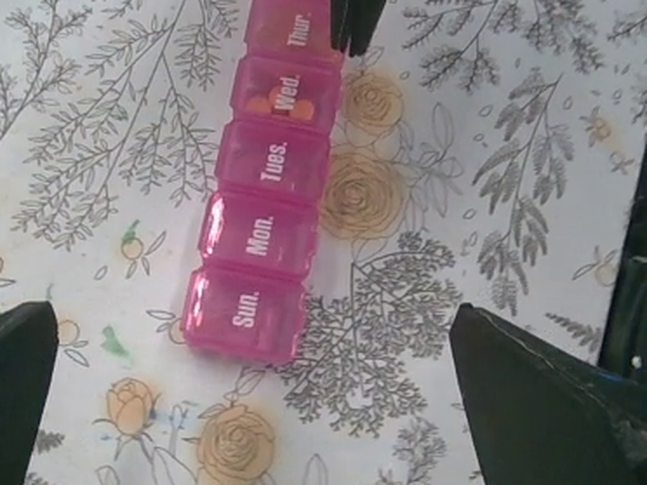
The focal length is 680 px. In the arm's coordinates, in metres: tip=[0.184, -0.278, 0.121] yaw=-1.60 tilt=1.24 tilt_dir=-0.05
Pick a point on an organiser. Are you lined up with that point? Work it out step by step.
Organiser: at (258, 242)
Going straight down, the gripper lands at: (233, 388)
Error right in the image ≈ 0.007 m
Error up in the image ≈ 0.046 m
Image right, in the arm's axes = (cos(yaw), sin(yaw)) = (cos(-1.60), sin(-1.60)) = (-0.029, -1.000)
Image up, in the arm's axes = (-sin(yaw), cos(yaw)) = (1.000, -0.029)
Move = error right · image right + error up · image up = 0.007 · (-0.029, -1.000) + 0.046 · (1.000, -0.029) = (0.046, -0.008) m
New position = tip + move = (0.184, -0.278) + (0.046, -0.008) = (0.230, -0.286) m
Length of the move = √(0.046² + (-0.008)²) = 0.047 m
Lined up (within 0.02 m)? 0.047 ≥ 0.02, so no
